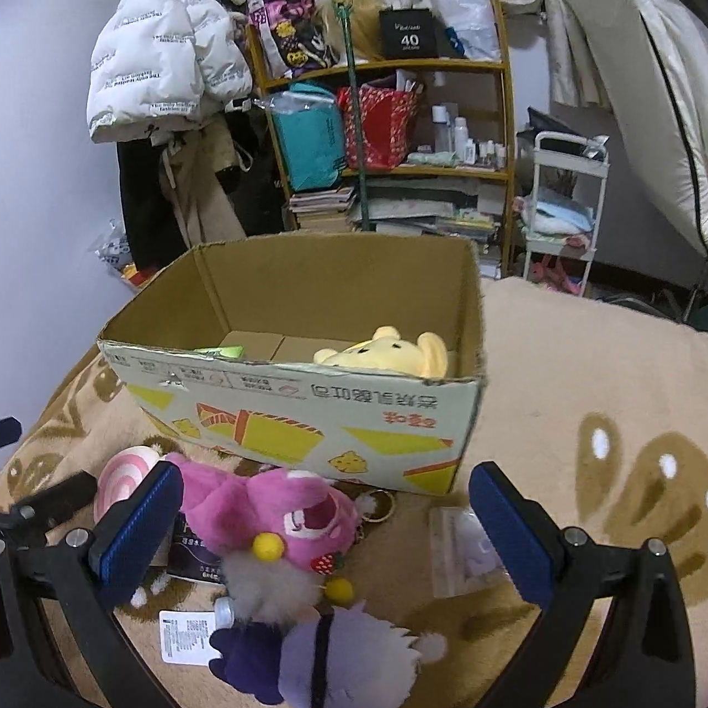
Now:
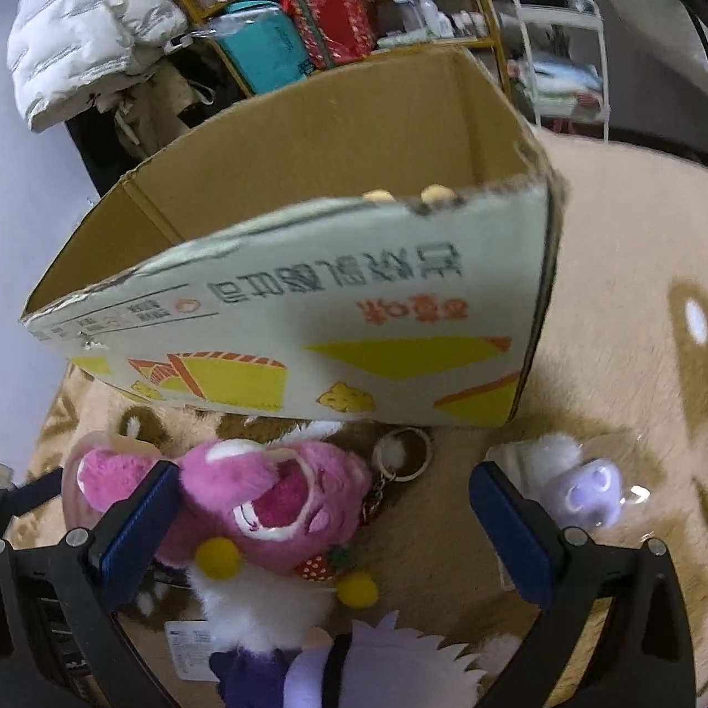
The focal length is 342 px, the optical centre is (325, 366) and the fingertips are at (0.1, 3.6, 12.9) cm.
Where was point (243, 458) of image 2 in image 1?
[311, 479]
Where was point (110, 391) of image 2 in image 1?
[136, 417]
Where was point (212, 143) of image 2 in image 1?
[277, 252]
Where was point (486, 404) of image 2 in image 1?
[434, 478]
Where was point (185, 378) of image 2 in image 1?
[238, 427]
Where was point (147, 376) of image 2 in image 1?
[203, 418]
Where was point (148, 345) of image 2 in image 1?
[229, 399]
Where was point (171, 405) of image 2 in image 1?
[200, 443]
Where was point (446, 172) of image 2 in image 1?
[438, 324]
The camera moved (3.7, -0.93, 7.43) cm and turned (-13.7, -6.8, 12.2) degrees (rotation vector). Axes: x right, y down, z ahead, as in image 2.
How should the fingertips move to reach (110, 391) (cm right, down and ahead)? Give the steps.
In image 1: (136, 417)
Lens distortion: too large to triangulate
Depth ~ 25.4 cm
Right of the camera ~ -18.8 cm
Down from the camera ~ 2.2 cm
From the fingertips = (right, down, depth) - fingertips = (-18.8, 2.2, 25.4) - (0.1, 3.6, 12.9) = (-18.9, -1.4, 12.5) cm
Would the fingertips close on that exact spot? no
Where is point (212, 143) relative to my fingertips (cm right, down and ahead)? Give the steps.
In image 1: (277, 252)
Lens distortion: too large to triangulate
Depth ~ 17.5 cm
Right of the camera ~ -7.2 cm
Down from the camera ~ -14.2 cm
From the fingertips = (right, down, depth) - fingertips = (-7.2, -14.2, 17.5) - (0.1, 3.6, 12.9) = (-7.3, -17.8, 4.6) cm
Would the fingertips close on that exact spot? no
